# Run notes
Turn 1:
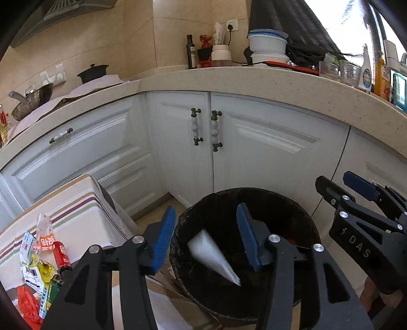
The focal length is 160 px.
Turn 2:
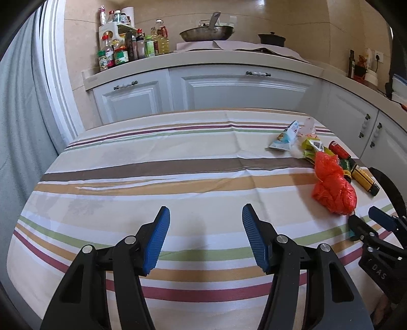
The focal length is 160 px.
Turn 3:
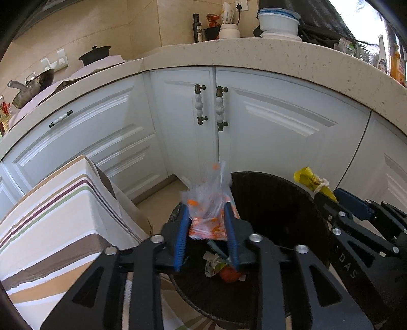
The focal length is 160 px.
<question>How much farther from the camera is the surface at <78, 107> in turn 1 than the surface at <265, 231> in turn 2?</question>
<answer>32.8 cm.</answer>
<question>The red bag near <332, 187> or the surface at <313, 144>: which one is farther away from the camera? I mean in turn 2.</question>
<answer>The surface at <313, 144>.</answer>
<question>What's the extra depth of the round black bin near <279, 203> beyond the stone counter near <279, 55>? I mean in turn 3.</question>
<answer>~12.2 cm.</answer>
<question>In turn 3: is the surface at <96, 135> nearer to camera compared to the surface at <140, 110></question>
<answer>Yep.</answer>
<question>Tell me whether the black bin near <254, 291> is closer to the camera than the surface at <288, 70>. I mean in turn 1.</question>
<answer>Nope.</answer>
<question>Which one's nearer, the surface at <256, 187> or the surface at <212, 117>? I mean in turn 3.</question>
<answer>The surface at <256, 187>.</answer>
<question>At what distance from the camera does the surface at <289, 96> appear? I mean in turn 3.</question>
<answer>~22.7 cm.</answer>
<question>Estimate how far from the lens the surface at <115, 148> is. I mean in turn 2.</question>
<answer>~28.3 cm.</answer>
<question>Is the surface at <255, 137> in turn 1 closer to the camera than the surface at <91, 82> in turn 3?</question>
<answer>Yep.</answer>
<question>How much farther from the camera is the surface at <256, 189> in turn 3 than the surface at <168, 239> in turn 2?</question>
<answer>15.8 cm.</answer>
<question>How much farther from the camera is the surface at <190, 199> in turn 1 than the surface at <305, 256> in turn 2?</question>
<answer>71.1 cm.</answer>
